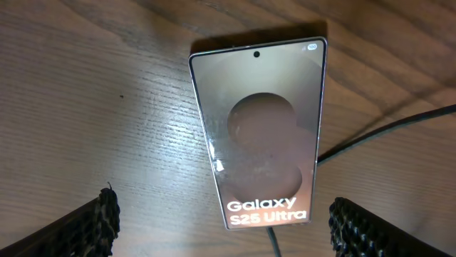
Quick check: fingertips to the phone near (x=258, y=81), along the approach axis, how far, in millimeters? 60
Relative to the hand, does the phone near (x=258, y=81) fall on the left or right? right
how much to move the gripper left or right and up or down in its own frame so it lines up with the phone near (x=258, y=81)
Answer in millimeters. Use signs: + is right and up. 17, 38
